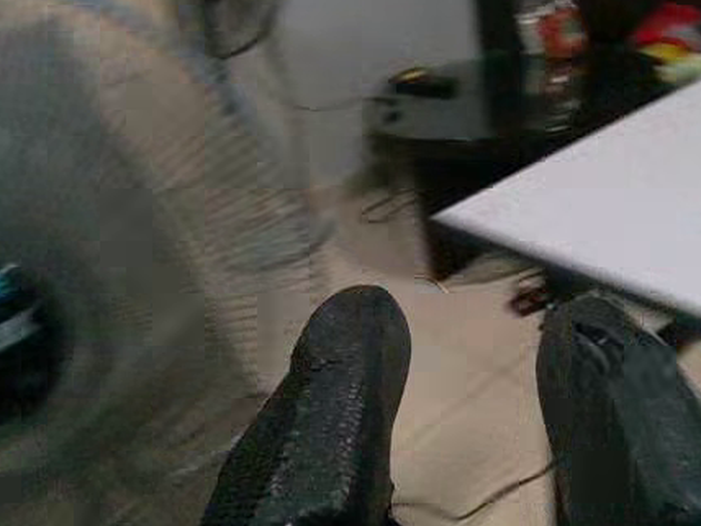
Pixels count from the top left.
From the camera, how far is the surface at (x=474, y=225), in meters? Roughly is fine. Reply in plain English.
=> The depth is 0.49 m.
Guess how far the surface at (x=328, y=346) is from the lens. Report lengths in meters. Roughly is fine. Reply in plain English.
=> Maybe 0.08 m.
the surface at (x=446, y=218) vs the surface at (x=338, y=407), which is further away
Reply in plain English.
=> That's the surface at (x=446, y=218).
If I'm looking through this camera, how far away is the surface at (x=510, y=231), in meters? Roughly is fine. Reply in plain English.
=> Approximately 0.47 m.
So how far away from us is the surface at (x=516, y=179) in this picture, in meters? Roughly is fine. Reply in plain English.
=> The depth is 0.55 m.
